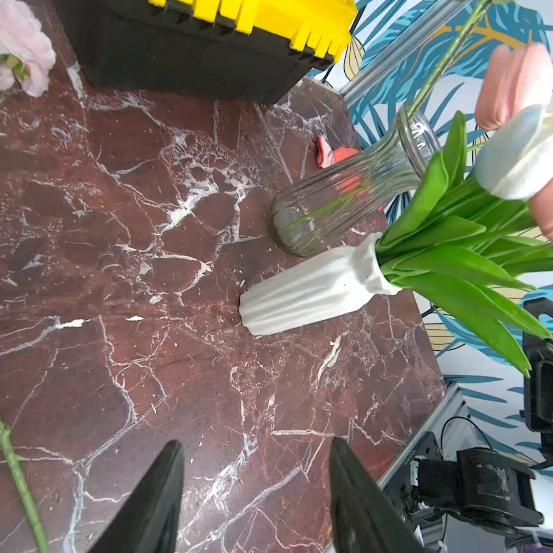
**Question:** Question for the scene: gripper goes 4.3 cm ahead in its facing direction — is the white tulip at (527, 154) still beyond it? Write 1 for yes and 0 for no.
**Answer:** 1

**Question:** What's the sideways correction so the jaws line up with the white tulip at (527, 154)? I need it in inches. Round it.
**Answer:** For the white tulip at (527, 154): 5 in right.

